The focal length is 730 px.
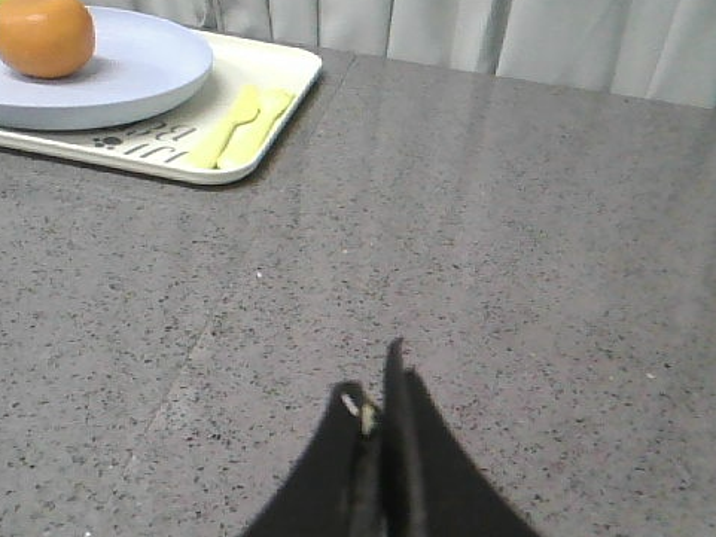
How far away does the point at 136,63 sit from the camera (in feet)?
2.091

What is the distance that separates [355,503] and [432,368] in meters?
0.289

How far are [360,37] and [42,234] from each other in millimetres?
423

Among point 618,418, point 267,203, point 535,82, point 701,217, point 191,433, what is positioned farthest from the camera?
point 535,82

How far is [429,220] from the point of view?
481 mm

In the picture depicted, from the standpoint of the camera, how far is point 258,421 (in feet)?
1.065

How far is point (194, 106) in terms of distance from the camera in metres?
0.586

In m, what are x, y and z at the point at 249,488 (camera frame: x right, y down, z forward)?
(-0.043, 0.087, 0.297)

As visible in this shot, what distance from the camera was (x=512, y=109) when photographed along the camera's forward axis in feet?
2.169

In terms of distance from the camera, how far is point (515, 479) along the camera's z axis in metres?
0.314

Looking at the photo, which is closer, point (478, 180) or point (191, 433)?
point (191, 433)

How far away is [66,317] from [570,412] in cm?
24.8

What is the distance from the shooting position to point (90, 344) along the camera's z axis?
1.156ft

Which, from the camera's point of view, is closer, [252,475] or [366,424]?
[366,424]

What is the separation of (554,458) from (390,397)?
244 mm

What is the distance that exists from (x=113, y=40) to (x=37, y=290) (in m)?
0.354

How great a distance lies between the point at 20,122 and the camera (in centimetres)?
48.6

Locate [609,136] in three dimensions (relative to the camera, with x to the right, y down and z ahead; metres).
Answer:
(0.219, -0.115, 0.633)

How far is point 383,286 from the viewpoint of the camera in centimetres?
41.7

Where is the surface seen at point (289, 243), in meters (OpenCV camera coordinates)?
(-0.041, -0.015, 0.441)

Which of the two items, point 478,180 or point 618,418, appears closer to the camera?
point 618,418

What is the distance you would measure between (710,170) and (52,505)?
1.765 feet

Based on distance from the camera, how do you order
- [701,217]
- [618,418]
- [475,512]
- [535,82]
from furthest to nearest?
[535,82] > [701,217] > [618,418] > [475,512]
